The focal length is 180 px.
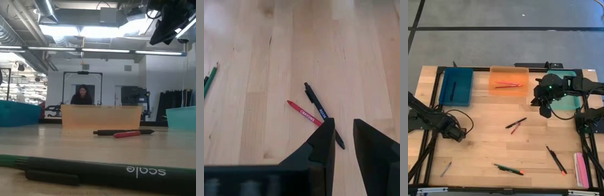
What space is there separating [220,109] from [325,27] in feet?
0.93

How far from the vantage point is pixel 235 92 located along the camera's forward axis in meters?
0.39

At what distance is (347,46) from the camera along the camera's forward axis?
36.3 cm

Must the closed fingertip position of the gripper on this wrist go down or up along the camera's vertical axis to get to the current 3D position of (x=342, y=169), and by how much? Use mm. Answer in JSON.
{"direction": "down", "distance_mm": 102}

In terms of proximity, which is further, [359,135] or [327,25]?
[327,25]

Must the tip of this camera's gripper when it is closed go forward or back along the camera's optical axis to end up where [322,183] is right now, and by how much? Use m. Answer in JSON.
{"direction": "back", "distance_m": 0.044}

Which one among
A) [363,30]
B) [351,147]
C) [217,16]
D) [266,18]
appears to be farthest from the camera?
[217,16]

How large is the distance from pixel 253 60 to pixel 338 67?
7.50 inches

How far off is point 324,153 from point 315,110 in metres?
0.27

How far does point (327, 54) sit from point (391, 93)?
152 mm

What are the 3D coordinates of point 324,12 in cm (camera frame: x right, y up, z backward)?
(5.3, 19.9, -40.7)

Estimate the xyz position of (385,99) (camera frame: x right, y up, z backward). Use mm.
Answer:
(153, -4, -306)

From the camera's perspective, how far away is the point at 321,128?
90 millimetres

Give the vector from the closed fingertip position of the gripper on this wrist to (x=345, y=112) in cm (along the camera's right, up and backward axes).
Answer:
(5.2, -1.0, -21.2)

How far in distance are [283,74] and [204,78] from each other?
0.574 feet

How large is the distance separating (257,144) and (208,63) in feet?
0.76

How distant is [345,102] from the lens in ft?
1.06

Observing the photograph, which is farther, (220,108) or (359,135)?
(220,108)

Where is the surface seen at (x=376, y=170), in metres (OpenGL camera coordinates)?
(0.031, -0.030, -0.069)

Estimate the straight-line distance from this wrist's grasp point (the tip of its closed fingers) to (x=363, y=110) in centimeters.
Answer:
22.1

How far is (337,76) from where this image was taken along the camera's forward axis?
34.7 cm

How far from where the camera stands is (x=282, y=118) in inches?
13.63

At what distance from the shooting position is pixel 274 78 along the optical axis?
381 millimetres

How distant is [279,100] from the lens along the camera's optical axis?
1.183 ft

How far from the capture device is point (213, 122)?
1.251 ft

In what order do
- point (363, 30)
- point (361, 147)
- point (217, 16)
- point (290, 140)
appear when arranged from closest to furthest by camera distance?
point (361, 147) → point (290, 140) → point (363, 30) → point (217, 16)

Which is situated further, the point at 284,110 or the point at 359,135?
the point at 284,110
